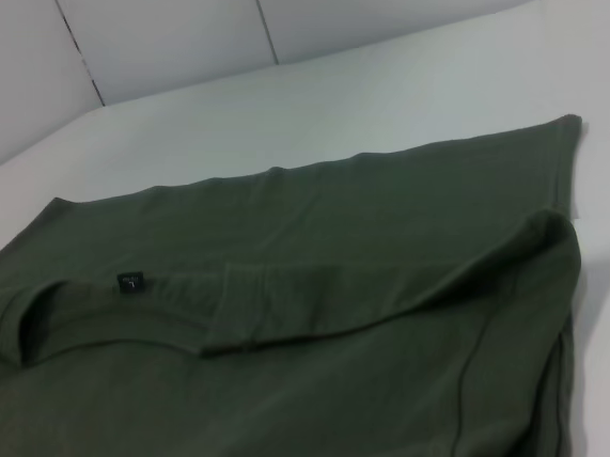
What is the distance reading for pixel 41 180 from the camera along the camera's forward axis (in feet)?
2.813

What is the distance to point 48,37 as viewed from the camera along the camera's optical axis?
1.125 metres

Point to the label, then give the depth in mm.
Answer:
[131, 283], 408 mm

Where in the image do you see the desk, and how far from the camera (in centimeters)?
(376, 97), 71.8 centimeters

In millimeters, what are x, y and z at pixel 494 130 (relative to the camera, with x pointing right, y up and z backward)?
(152, 79, -527)

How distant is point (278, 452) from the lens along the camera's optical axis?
0.909 ft

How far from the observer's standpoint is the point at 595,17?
72.2 centimetres

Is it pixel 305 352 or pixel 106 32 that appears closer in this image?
pixel 305 352

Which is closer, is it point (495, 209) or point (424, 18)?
point (495, 209)

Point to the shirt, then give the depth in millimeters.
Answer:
(301,407), 298 millimeters

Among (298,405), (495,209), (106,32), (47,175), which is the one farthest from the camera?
(106,32)

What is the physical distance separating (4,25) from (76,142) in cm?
23.9

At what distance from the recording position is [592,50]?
62.7 cm

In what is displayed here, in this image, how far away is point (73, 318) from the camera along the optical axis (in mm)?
423

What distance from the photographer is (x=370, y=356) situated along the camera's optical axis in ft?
1.033

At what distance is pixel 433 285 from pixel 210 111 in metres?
0.626

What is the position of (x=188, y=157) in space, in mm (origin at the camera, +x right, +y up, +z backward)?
(-133, 81, -738)

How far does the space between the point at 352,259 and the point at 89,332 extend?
0.582ft

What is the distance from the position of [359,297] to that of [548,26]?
0.537 m

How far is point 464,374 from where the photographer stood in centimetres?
28.3
